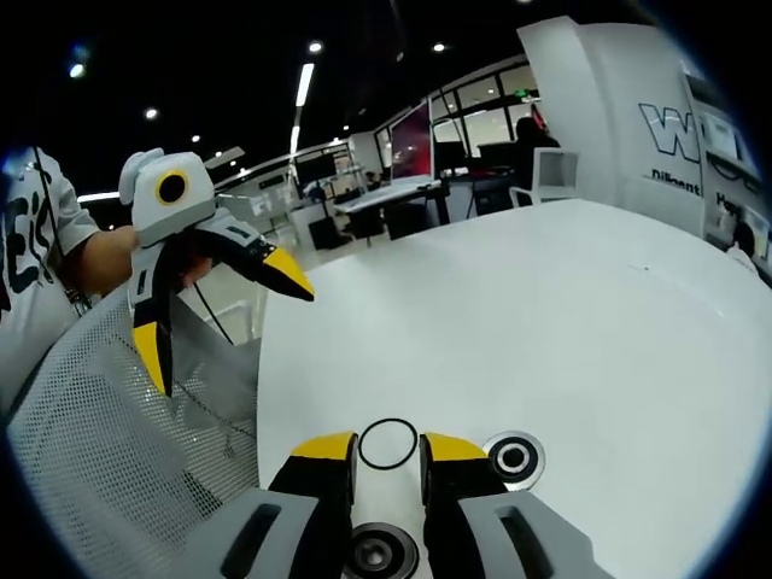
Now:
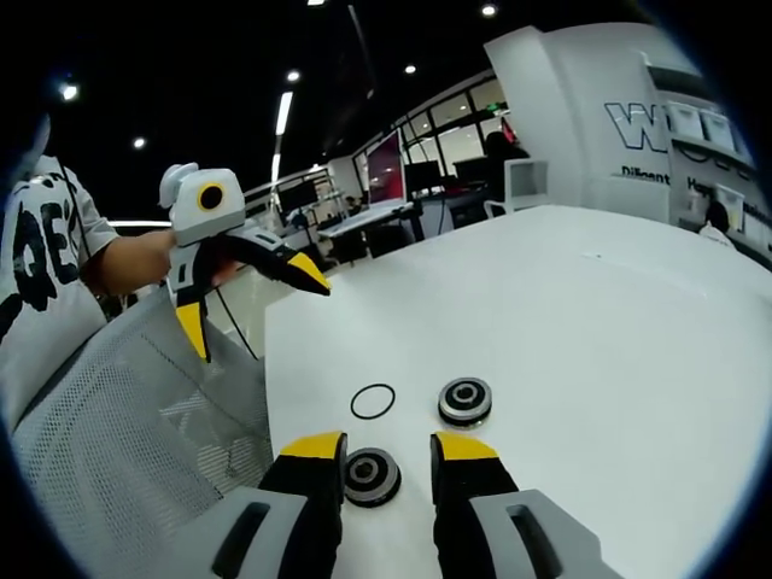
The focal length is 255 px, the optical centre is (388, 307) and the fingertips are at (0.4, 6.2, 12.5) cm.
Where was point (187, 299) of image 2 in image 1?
[144, 317]
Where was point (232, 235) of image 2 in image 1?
[201, 229]
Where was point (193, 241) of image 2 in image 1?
[156, 241]
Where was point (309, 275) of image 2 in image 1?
[287, 277]
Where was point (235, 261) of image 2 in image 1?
[207, 257]
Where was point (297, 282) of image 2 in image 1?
[274, 284]
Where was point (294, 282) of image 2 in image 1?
[271, 284]
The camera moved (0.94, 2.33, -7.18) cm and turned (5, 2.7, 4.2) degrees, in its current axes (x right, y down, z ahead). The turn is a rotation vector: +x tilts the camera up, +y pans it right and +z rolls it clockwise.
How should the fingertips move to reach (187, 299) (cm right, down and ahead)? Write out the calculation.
Same point in image 1: (144, 317)
Lens distortion: too large to triangulate
Depth by eye ~ 14.9 cm
Right of the camera ~ -15.2 cm
Down from the camera ~ -0.6 cm
Offset = (right, down, depth) - fingertips = (-15.2, -0.6, 14.9) - (0.4, 6.2, 12.5) = (-15.6, -6.8, 2.4) cm
Would closing now pinch that exact spot? no
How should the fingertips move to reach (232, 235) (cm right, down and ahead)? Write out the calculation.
Same point in image 1: (201, 229)
Lens distortion: too large to triangulate
Depth by eye ~ 21.1 cm
Right of the camera ~ -15.4 cm
Down from the camera ~ -7.0 cm
Offset = (right, down, depth) - fingertips = (-15.4, -7.0, 21.1) - (0.4, 6.2, 12.5) = (-15.8, -13.2, 8.6) cm
Would closing now pinch that exact spot? no
